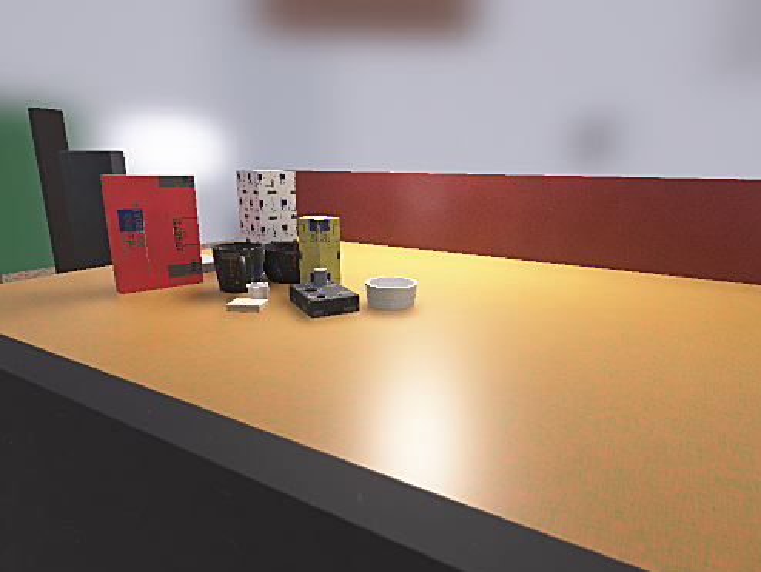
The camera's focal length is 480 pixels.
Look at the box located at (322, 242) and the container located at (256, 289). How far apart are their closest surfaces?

8.6 centimetres

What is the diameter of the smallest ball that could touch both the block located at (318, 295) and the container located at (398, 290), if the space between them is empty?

2.5 centimetres

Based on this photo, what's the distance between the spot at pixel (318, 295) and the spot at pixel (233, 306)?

13.4 centimetres

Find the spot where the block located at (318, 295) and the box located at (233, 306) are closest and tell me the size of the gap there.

4.2 centimetres

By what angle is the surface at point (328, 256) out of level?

90 degrees

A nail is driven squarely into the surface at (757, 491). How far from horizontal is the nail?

90 degrees

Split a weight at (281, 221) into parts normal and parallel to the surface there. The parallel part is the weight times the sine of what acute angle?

90 degrees

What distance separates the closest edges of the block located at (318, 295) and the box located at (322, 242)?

1.2 centimetres

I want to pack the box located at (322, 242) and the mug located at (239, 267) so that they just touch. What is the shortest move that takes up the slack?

6.5 centimetres

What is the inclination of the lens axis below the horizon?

14 degrees

